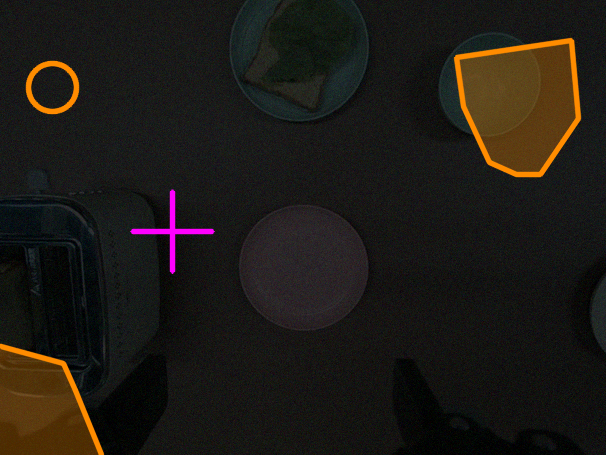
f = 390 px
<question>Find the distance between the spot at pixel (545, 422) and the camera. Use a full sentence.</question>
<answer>The image puts the spot at pixel (545, 422) at a depth of 62.9 centimeters.</answer>
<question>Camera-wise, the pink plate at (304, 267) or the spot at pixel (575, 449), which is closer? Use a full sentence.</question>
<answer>Of the two, the pink plate at (304, 267) and the spot at pixel (575, 449), the one nearest the camera is the spot at pixel (575, 449).</answer>
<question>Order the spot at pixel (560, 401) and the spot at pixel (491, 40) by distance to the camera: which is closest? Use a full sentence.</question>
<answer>The spot at pixel (560, 401) and the spot at pixel (491, 40) differ in depth, and the closer of them is the spot at pixel (491, 40).</answer>
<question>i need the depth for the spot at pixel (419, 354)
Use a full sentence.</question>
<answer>The spot at pixel (419, 354) is at a depth of 62.4 centimeters.</answer>
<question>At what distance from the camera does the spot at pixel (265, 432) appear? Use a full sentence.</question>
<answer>In camera coordinates, the spot at pixel (265, 432) has a depth of 65.6 centimeters.</answer>
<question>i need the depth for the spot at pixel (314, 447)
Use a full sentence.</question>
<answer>From the lens, the spot at pixel (314, 447) is about 65.5 centimeters away.</answer>
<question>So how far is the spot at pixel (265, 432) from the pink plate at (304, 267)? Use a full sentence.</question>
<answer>The actual distance between the spot at pixel (265, 432) and the pink plate at (304, 267) is close to 30.1 centimeters.</answer>
